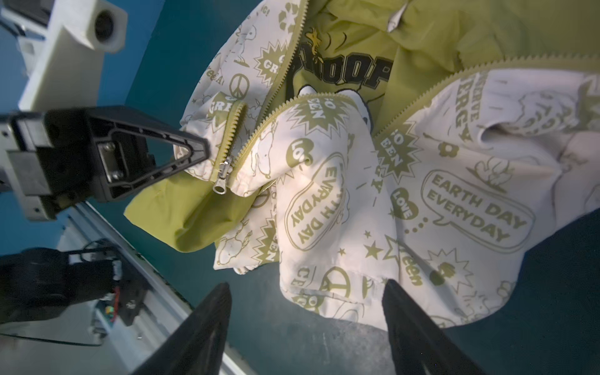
The zipper teeth located at (x=526, y=61) appears at a camera distance of 139mm.
Seen from the gripper's frame, the fingertips reach the olive-green toothed zipper located at (x=419, y=102) by moving 118mm right, 54mm up and 149mm forward.
The side-to-side move that centers the gripper on the silver zipper slider located at (x=219, y=188) is 76mm left.
Before approaching the zipper teeth located at (x=526, y=61), the arm must first move 151mm right and 87mm up.
To be level with the silver zipper slider located at (x=219, y=188), the gripper must still advance 114mm.
